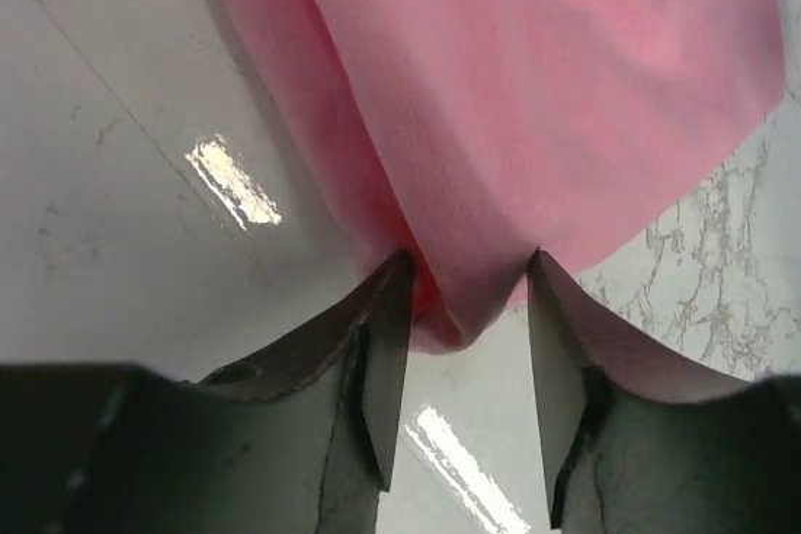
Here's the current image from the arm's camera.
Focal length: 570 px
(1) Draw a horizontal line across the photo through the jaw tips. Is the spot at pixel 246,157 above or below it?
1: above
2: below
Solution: 1
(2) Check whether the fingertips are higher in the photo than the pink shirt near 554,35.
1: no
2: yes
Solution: 1
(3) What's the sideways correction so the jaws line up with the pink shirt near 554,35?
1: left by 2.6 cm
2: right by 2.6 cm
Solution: 2
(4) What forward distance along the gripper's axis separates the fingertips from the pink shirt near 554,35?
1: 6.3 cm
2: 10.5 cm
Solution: 1
